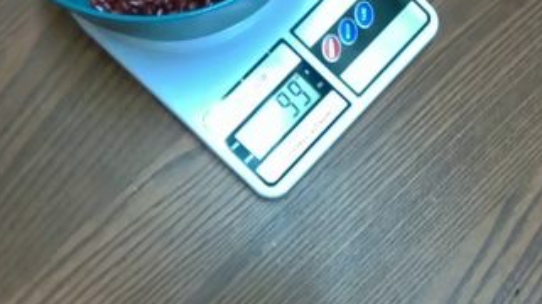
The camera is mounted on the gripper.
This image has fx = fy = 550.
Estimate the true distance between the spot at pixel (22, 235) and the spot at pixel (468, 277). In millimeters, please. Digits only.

260

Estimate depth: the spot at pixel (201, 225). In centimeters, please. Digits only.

31.9

